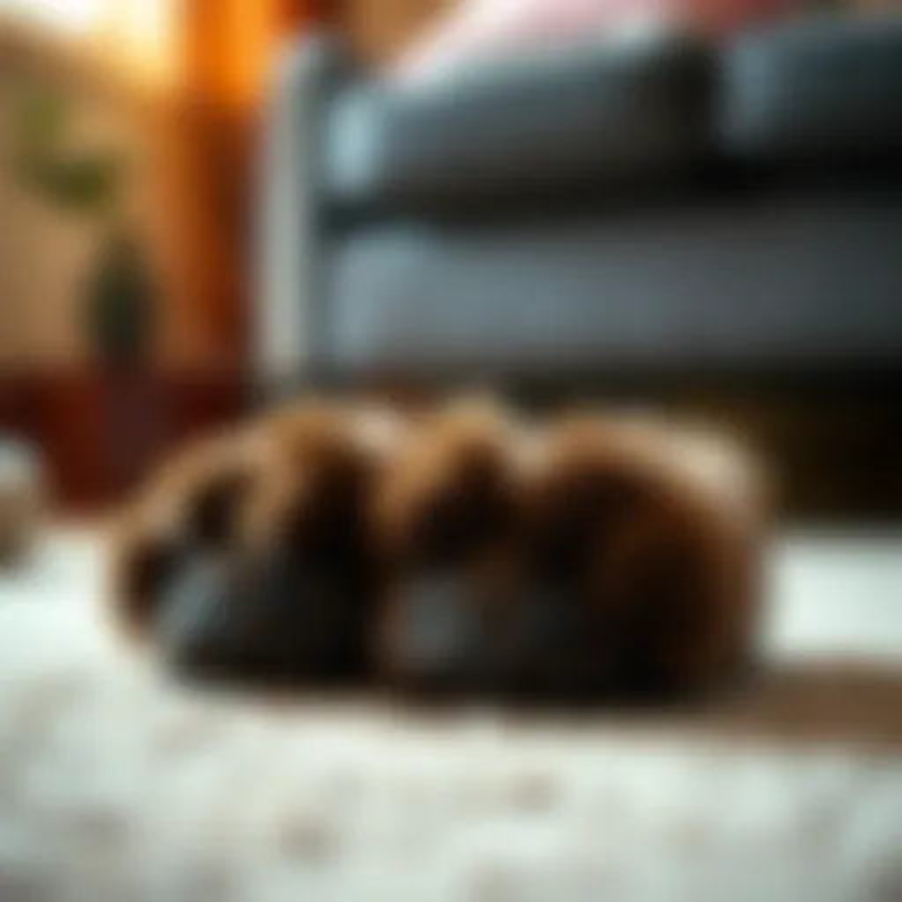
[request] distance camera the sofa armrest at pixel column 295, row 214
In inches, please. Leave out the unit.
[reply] 185.6
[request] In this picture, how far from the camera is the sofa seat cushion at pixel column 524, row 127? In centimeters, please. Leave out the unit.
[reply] 436.1
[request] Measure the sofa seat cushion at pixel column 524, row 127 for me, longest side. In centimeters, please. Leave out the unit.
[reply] 57.2
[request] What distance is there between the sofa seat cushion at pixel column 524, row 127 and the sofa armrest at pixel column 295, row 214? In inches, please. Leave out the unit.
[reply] 20.1
